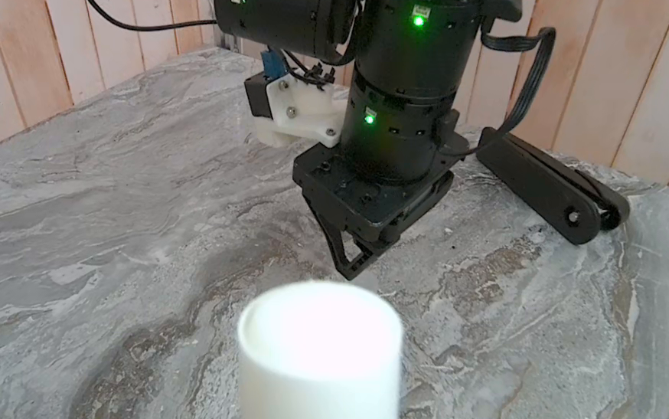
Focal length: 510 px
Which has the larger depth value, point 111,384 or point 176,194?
point 176,194
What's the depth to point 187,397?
13.3 in
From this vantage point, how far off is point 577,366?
14.9 in
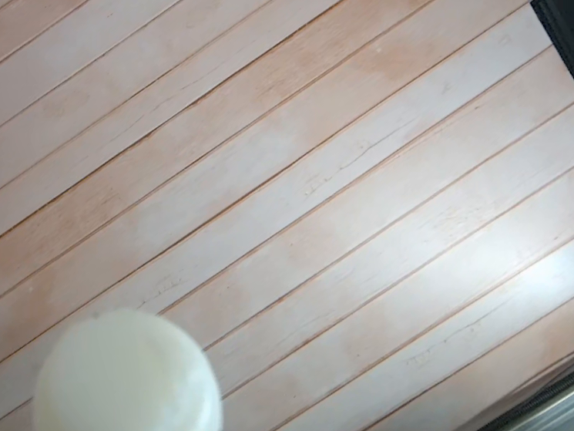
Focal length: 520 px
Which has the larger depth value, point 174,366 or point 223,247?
point 223,247
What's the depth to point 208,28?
27.2 in
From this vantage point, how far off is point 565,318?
34.9 in
